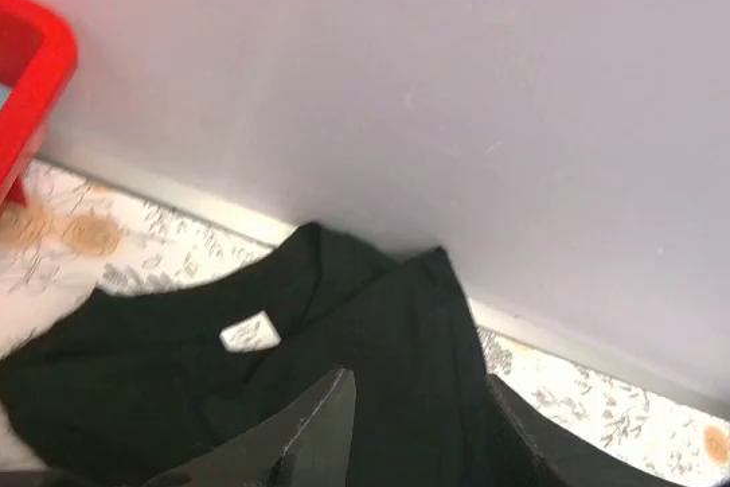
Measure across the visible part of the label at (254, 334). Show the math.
Real size ≈ 3.2 cm
Endpoints: (226, 348), (274, 326)
Apparent size = √((274 - 226)² + (348 - 326)²) = 53 px
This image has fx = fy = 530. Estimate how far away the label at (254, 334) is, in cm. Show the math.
Depth = focal length × real size / apparent size = 530 × 3.2 / 53 = 32.0 cm
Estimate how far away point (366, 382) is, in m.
0.35
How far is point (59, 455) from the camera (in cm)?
26.1
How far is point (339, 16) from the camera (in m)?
0.23
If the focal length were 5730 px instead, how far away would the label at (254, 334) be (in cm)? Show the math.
Depth = focal length × real size / apparent size = 5730 × 3.2 / 53 = 346.0 cm
